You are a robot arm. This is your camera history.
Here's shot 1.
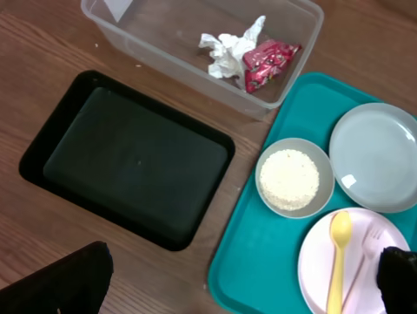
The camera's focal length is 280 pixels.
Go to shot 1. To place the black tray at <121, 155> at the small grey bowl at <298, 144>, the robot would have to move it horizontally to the right in the image.
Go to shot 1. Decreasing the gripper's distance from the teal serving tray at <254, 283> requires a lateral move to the right.
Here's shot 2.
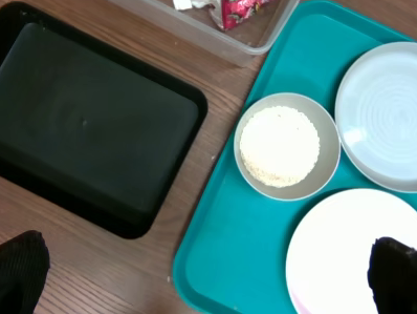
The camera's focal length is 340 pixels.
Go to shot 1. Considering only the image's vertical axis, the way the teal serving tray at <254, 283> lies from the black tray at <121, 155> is down.
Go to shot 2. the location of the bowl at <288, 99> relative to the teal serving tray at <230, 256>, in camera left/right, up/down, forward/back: 6.6 centimeters right, 18.9 centimeters up and 1.7 centimeters back
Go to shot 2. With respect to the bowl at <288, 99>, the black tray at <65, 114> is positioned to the left in the frame.
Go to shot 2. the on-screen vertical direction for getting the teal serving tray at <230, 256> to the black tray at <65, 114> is up
